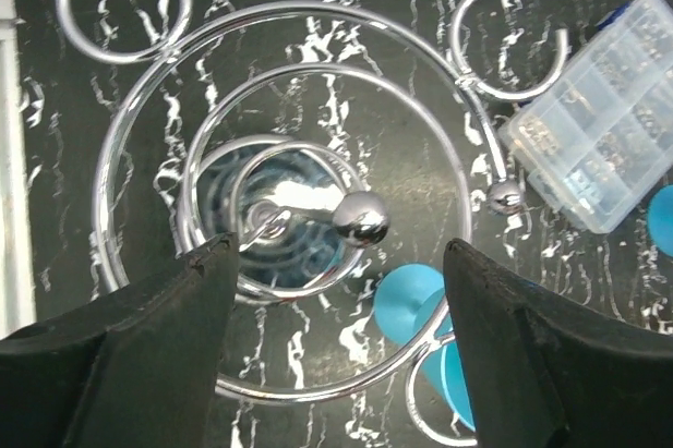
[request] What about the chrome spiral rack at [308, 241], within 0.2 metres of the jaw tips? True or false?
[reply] false
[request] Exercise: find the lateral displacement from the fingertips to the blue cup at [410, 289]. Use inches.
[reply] 2.4 inches right.
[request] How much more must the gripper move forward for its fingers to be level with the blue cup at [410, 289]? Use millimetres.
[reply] Roughly 123 millimetres.
